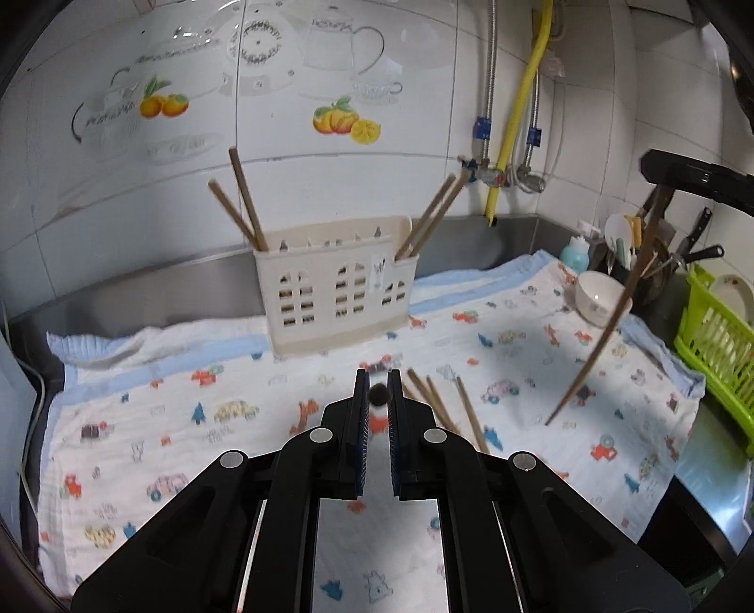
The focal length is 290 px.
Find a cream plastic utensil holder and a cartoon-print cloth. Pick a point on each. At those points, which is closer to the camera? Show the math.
Cream plastic utensil holder: at (333, 288), depth: about 31.5 cm
Cartoon-print cloth: at (153, 431), depth: about 22.1 cm
Compare the depths: 22.1 < 31.5
Closer to the camera: cartoon-print cloth
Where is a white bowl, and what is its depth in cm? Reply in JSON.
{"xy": [598, 292], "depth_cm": 46.7}
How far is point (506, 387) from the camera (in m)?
0.32
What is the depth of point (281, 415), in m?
0.27
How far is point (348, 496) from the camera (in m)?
0.07
